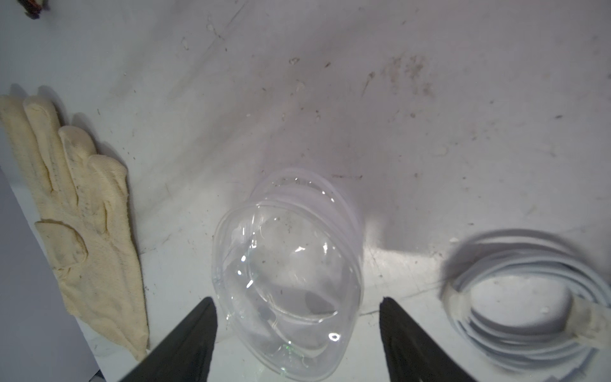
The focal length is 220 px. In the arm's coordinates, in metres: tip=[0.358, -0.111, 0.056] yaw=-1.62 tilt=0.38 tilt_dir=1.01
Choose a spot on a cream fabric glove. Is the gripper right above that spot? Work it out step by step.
Cream fabric glove: pixel (76, 211)
Spot straight below the gripper: (317, 269)
Error right in the picture ≈ -0.227 m
Error up in the picture ≈ 0.002 m
Picture right, in the arm's axes = (cos(yaw), sin(yaw)) = (cos(-1.62), sin(-1.62)) = (-0.049, -0.999)
Picture up, in the arm's axes = (-sin(yaw), cos(yaw)) = (0.999, -0.049)
Move = error right × picture right + error up × picture up = -0.227 × (-0.049, -0.999) + 0.002 × (0.999, -0.049) = (0.013, 0.227) m
New position = tip + move = (0.358, -0.111) + (0.013, 0.227) = (0.371, 0.116) m
Length of the move = √(0.013² + 0.227²) = 0.227 m
Lined up (within 0.02 m)? 0.227 ≥ 0.02, so no
